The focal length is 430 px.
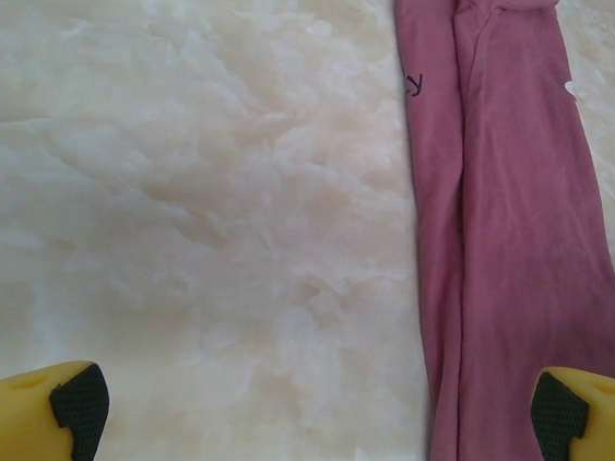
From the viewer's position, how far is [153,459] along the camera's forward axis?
183mm

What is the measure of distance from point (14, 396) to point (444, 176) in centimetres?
26.1

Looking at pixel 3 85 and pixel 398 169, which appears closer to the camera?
pixel 3 85

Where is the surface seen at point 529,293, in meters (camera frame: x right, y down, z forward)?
(0.146, 0.041, 0.278)

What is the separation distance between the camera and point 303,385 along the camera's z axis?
0.703ft

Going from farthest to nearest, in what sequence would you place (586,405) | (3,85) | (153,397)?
(3,85)
(153,397)
(586,405)

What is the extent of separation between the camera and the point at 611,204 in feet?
1.131

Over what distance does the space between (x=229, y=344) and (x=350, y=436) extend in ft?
0.249

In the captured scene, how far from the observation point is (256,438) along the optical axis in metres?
0.199

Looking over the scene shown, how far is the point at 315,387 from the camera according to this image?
0.216 m

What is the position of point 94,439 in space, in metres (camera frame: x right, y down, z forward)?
(-0.046, 0.045, 0.092)

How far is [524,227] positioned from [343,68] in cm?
16.8

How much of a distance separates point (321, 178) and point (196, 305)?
0.104 m

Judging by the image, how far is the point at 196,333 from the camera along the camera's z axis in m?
0.205

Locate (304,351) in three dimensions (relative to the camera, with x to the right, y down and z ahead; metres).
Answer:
(-0.002, 0.062, 0.220)

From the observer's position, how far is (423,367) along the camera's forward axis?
240 millimetres

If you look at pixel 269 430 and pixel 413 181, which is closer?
pixel 269 430

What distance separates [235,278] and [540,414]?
157 mm

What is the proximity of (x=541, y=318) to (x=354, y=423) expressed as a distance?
0.479 feet

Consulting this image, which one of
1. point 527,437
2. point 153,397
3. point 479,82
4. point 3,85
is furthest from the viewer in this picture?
point 479,82

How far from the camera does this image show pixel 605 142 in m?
0.371

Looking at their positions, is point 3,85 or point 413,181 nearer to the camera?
point 3,85

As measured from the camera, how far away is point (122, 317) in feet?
0.647
